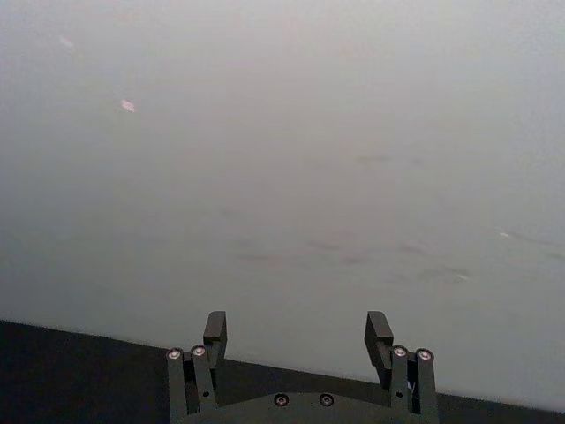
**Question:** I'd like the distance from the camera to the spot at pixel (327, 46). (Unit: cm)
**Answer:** Somewhere near 36.4 cm.

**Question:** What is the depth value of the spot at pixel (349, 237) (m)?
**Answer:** Roughly 0.413 m from the viewpoint.

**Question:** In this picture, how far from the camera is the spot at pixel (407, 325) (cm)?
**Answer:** That's 42.2 cm.

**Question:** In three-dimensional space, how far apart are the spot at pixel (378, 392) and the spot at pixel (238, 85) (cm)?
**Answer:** ~40.8 cm

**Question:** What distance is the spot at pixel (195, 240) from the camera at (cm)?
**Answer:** The spot at pixel (195, 240) sits about 47.4 cm away.

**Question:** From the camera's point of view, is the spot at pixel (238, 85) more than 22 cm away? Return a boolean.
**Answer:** True

